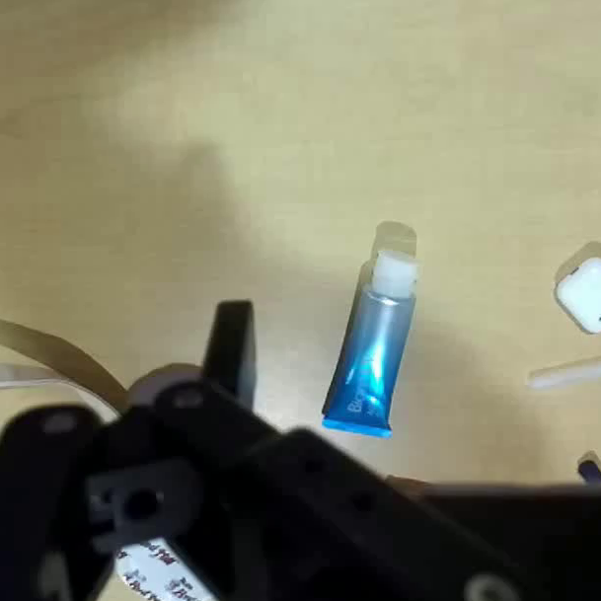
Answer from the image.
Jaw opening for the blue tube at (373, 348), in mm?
Close to 42 mm.
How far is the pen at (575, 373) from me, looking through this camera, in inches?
Estimated at 22.5 in.
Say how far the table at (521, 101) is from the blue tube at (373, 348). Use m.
I'd say 0.204 m.
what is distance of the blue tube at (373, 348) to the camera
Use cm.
Maybe 53.1 cm.
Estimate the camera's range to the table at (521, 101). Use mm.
It's about 501 mm away.
